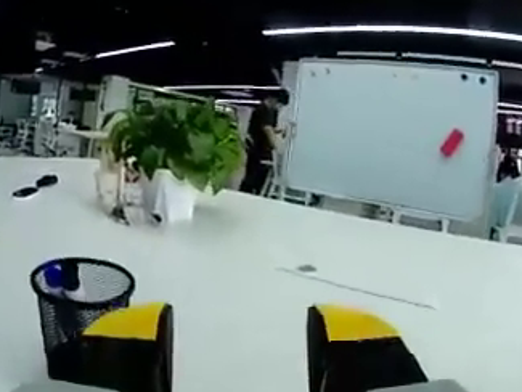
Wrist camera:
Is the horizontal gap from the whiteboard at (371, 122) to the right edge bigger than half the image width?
No
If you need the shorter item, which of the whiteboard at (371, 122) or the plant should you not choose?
The whiteboard
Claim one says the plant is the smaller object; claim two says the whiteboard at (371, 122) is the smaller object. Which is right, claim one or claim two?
Claim one
